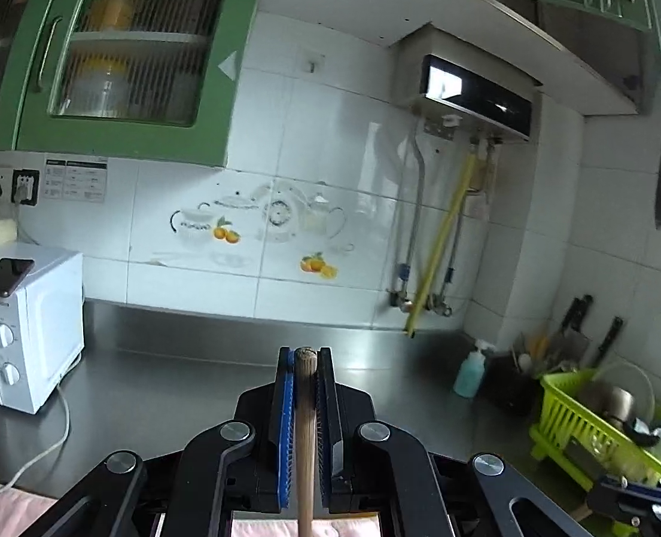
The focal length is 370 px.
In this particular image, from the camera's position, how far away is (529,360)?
92.6 centimetres

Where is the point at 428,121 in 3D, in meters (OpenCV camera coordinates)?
(0.274, -0.401, 0.933)

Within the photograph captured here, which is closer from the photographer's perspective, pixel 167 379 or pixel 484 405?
pixel 167 379

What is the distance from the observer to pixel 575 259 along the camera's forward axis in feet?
3.143

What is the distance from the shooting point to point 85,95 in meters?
0.509

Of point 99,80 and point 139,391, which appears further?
point 139,391

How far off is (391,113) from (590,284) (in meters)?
0.761

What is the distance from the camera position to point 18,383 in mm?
444

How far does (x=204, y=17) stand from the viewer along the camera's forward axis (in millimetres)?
489

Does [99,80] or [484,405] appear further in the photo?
[484,405]

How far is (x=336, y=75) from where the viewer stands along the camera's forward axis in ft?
2.744

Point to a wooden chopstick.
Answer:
(304,477)

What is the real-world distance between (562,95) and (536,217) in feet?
1.203

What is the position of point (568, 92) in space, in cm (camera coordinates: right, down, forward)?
(66.3, -47.7, 77.2)

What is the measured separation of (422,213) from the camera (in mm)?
991

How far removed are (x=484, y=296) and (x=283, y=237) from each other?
0.622 m

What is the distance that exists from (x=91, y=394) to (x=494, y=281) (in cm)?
108.1

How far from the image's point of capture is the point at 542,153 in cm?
88.2
